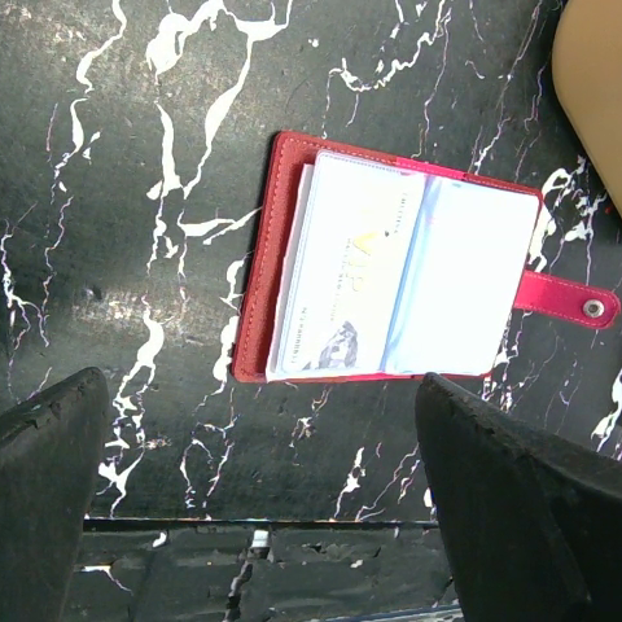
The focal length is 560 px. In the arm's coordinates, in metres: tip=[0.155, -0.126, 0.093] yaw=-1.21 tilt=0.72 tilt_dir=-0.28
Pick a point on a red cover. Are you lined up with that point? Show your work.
Red cover: at (555, 297)
Where the gripper would land, going straight down: (165, 303)
Error right in the picture: about 0.211 m
Error up in the picture: about -0.022 m
Picture right, in the arm's axes = (cos(yaw), sin(yaw)) = (cos(-1.21), sin(-1.21)) = (0.353, -0.936)
Picture up, in the arm's axes = (-sin(yaw), cos(yaw)) = (0.936, 0.353)
Move = error right * picture right + error up * picture up = 0.211 * (0.353, -0.936) + (-0.022) * (0.936, 0.353) = (0.054, -0.205) m
New position = tip + move = (0.155, -0.126) + (0.054, -0.205) = (0.209, -0.331) m
Distance to move = sqrt(0.054^2 + (-0.205)^2) = 0.212 m
Lined up (within 0.02 m)? 0.212 >= 0.02, so no
